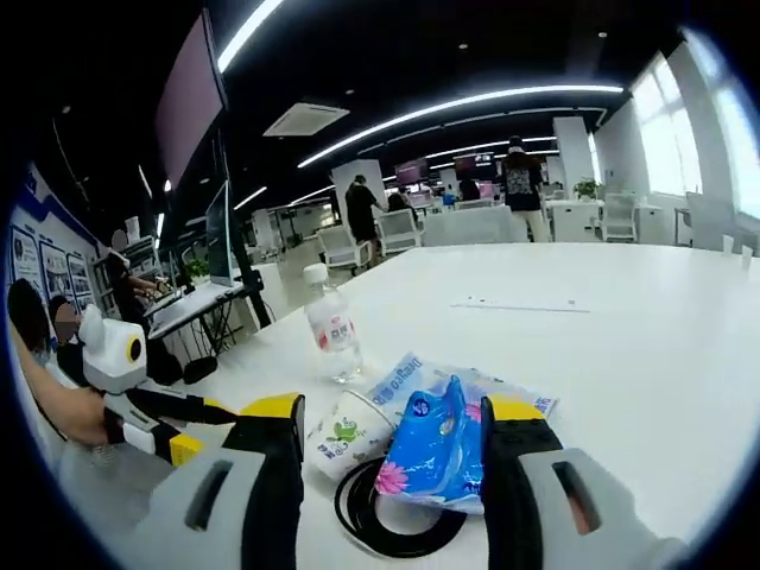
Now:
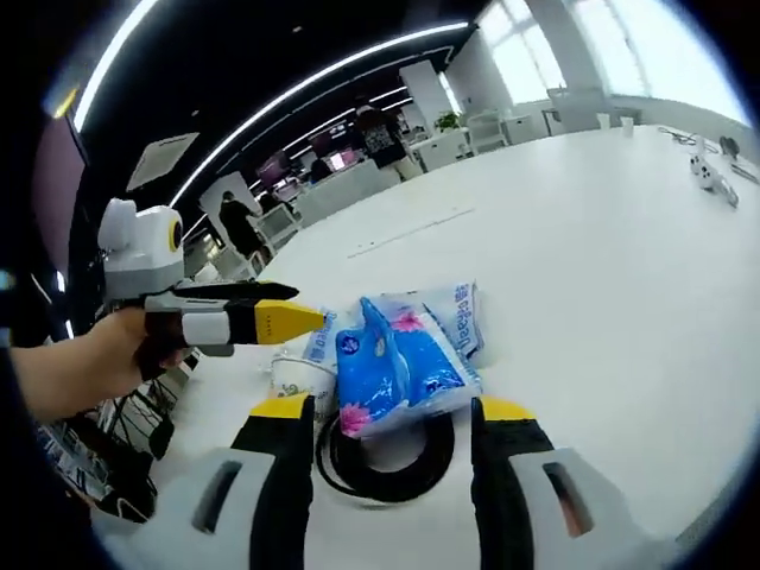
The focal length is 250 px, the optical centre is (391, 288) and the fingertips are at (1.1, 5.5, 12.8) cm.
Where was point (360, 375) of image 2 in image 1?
[416, 442]
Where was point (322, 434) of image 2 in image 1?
[352, 472]
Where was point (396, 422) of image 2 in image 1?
[423, 504]
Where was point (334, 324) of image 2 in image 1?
[415, 373]
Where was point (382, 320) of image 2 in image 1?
[461, 402]
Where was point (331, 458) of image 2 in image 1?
[348, 495]
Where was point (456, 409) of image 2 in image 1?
[473, 513]
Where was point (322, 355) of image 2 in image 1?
[390, 396]
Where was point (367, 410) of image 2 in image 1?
[406, 478]
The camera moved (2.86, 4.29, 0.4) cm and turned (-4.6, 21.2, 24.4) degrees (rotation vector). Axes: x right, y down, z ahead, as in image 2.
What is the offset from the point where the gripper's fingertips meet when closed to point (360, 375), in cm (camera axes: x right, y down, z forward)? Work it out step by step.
Match in image 1: (416, 442)
Lens distortion: too large to triangulate
Depth: about 20.8 cm
Right of the camera: about -2.7 cm
Down from the camera: about 7.6 cm
Offset = (right, down, depth) - fingertips = (-2.7, 7.6, 20.8) - (1.1, 5.5, 12.8) = (-3.8, 2.1, 8.0) cm
Between the fingers? no
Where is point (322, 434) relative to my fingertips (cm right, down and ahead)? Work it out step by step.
Match in image 1: (352, 472)
Lens distortion: too large to triangulate
Depth: about 19.3 cm
Right of the camera: about -6.3 cm
Down from the camera: about 13.2 cm
Offset = (right, down, depth) - fingertips = (-6.3, 13.2, 19.3) - (1.1, 5.5, 12.8) = (-7.4, 7.7, 6.5) cm
Between the fingers? no
